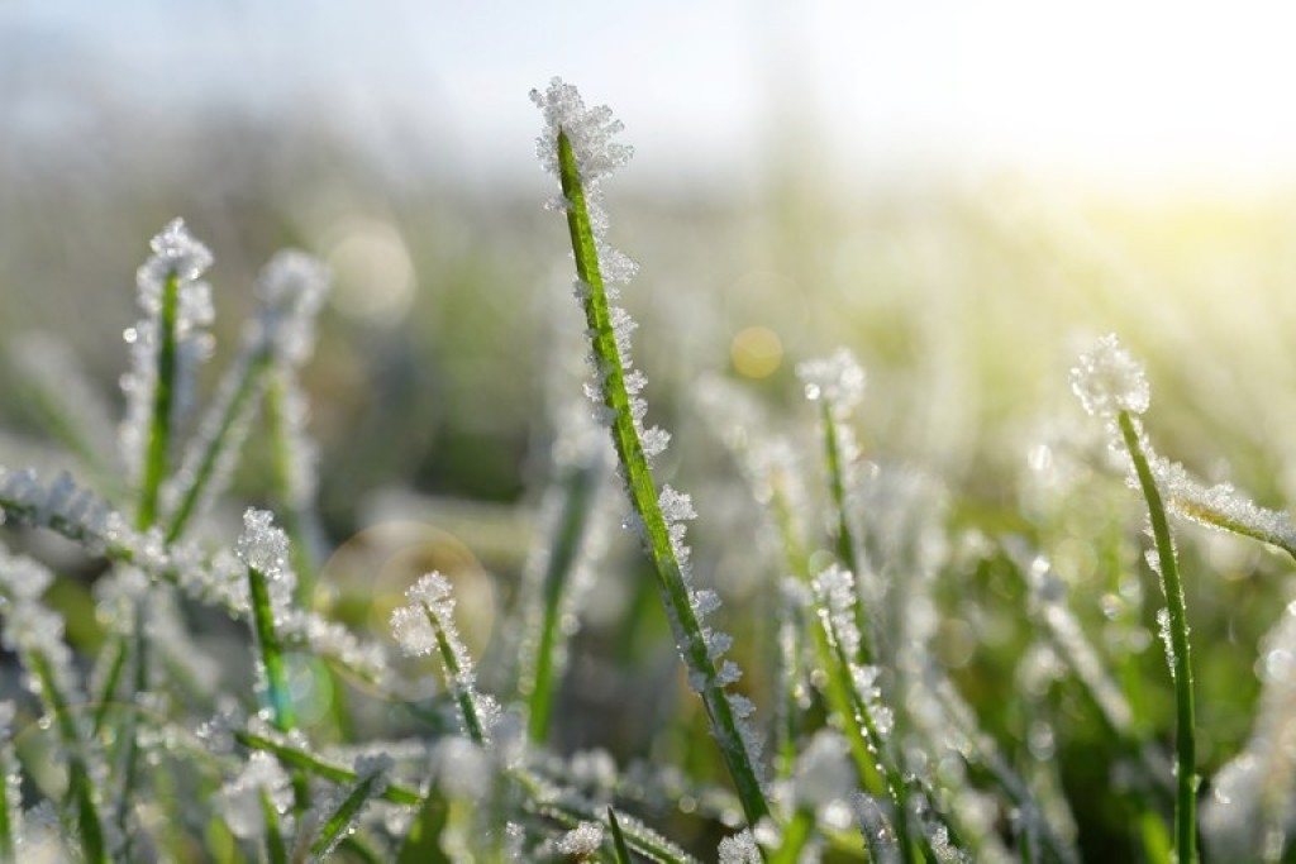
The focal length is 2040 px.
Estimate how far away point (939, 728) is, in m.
0.149
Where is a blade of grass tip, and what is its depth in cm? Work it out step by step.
Position in the image: (630, 416)
Edges: (552, 85), (749, 820)
Size in the image = sqrt((749 - 552)^2 + (820 - 85)^2) = 761 px
True size: about 4.5 cm
Distance from the camera = focal length * true size / size in the image = 2040 * 4.5 / 761 = 12.1 cm
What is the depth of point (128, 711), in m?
0.148
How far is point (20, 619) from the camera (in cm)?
13.3
